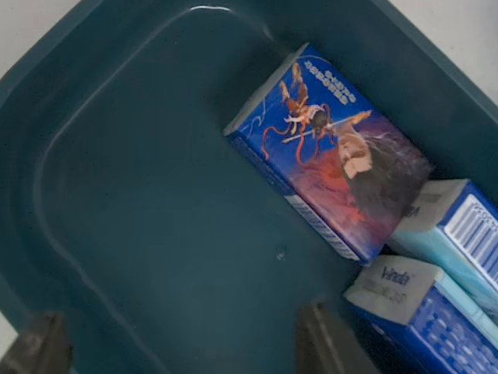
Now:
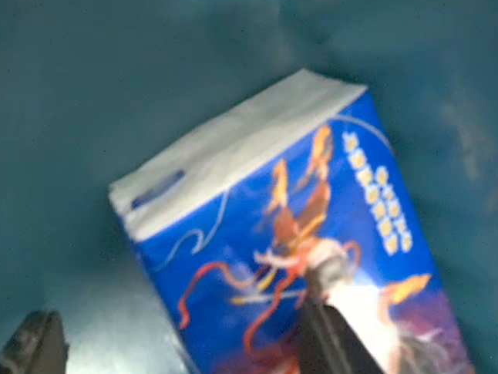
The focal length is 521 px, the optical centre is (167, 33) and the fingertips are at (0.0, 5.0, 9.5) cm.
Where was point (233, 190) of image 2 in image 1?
[270, 96]
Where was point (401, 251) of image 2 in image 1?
[350, 102]
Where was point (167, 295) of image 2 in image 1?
[255, 147]
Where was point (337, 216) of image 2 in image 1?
[313, 95]
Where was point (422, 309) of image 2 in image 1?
[372, 124]
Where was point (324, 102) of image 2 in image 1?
[298, 55]
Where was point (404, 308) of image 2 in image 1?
[361, 125]
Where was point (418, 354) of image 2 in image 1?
[379, 144]
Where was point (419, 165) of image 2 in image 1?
[353, 64]
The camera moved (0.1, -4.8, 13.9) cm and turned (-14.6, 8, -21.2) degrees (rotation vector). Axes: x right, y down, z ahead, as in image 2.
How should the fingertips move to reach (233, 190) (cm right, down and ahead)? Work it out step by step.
In image 1: (270, 96)
Lens distortion: small
With the camera's turn undone = (270, 96) rotated by (14.6, -8, 21.2) degrees = (192, -15)
Shift in y = -15 - 190 = -205 px
Pixels from centre = -15 - 33 = -48 px
Depth = (focal length * move down - pixels from centre * move ahead) / shift = (521 * (-4.8) - (-48) * 13.9) / (-205) = (-2500.8 - (-667.2)) / (-205) = -1833.6 / (-205) = 8.9 cm
Right of the camera: about 1.1 cm
Down from the camera: about 2.5 cm
From the fingertips = (right, down, depth) - fingertips = (1.1, 2.5, 8.9) - (0.0, 5.0, 9.5) = (1.1, -2.5, -0.6) cm
Between the fingers? no
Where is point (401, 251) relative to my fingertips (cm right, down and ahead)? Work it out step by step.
In image 1: (350, 102)
Lens distortion: small
With the camera's turn undone = (350, 102) rotated by (14.6, -8, 21.2) degrees = (259, 17)
Shift in y = 17 - 251 = -234 px
Pixels from centre = 17 - 33 = -16 px
Depth = (focal length * move down - pixels from centre * move ahead) / shift = (521 * (-4.8) - (-16) * 13.9) / (-234) = (-2500.8 - (-222.4)) / (-234) = -2278.4 / (-234) = 9.7 cm
Right of the camera: about 4.4 cm
Down from the camera: about 3.8 cm
From the fingertips = (right, down, depth) - fingertips = (4.4, 3.8, 9.7) - (0.0, 5.0, 9.5) = (4.4, -1.2, 0.2) cm
Between the fingers? maybe
